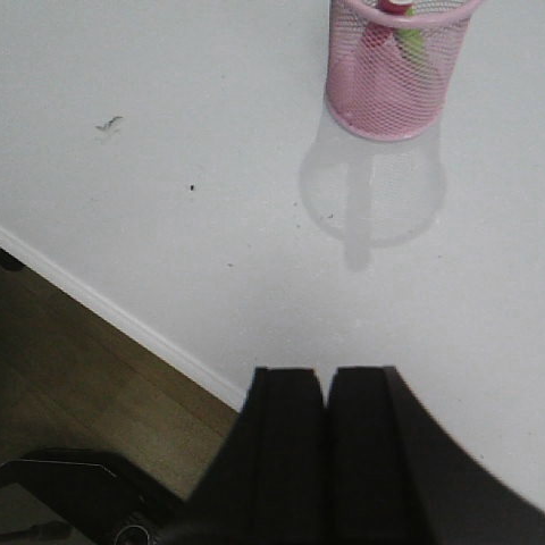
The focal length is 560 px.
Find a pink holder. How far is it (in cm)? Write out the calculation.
Location: (392, 61)
Opposite edges: (328, 70), (452, 70)
Size in pixels = 452 - 328 = 124 px
Physical size ≈ 7.3 cm
Depth = focal length * physical size / size in pixels = 560 * 7.3 / 124 = 33.0 cm
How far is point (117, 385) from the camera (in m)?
1.013
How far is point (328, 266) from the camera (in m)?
0.325
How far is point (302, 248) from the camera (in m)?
0.330
